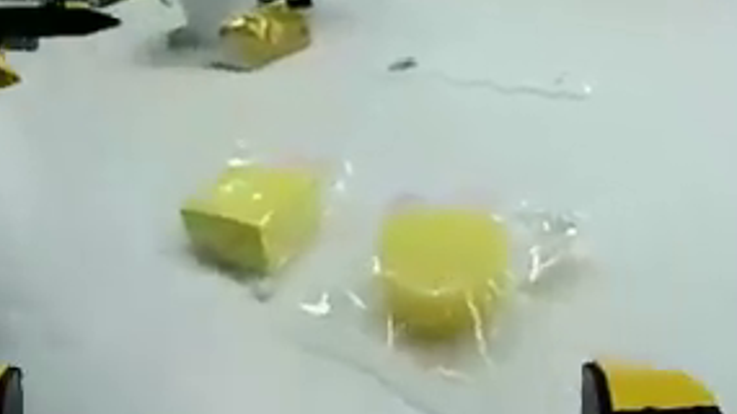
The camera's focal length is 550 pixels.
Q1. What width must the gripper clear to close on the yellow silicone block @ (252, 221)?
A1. 96 millimeters

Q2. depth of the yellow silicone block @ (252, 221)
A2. 363 millimeters

